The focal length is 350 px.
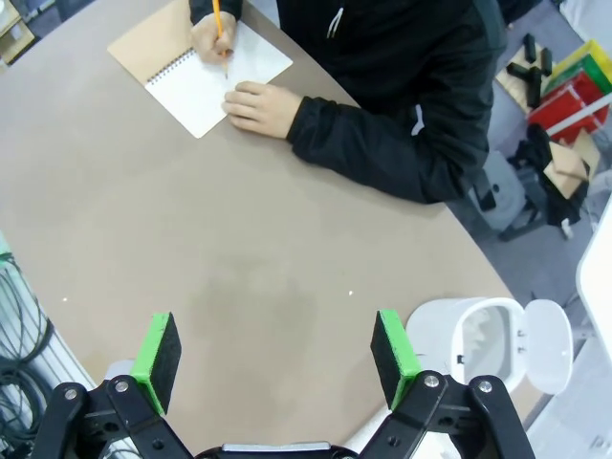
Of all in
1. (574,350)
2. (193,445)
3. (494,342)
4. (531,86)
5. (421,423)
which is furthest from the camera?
(531,86)

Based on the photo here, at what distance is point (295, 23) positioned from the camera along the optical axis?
1.810 ft

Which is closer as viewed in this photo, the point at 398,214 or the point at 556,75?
the point at 398,214

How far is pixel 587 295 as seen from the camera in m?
0.59

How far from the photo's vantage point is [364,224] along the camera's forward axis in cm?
51.4

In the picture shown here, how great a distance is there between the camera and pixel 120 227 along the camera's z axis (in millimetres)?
455

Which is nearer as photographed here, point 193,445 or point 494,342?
point 193,445

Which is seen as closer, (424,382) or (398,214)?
(424,382)

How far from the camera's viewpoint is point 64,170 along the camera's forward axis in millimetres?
450

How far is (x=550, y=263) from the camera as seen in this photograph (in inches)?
64.38

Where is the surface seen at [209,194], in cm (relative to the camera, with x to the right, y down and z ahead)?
(-13.9, -6.2, 48.4)

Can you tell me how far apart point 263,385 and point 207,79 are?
1.562 feet

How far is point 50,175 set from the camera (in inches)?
17.52

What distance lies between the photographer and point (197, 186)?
482 millimetres

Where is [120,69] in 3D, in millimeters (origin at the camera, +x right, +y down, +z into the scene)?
(-320, -290, 489)

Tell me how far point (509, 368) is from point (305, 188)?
15.42 inches

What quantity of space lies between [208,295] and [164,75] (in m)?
0.36

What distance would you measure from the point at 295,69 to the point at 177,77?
7.79 inches

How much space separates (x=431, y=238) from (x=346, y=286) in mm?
161

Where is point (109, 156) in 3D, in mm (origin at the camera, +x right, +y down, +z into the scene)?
(-304, -126, 466)

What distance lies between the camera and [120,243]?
0.45 meters

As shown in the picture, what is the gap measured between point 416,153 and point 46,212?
1.883 feet

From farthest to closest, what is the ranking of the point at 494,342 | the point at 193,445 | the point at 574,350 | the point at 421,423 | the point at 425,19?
the point at 574,350 → the point at 494,342 → the point at 193,445 → the point at 425,19 → the point at 421,423
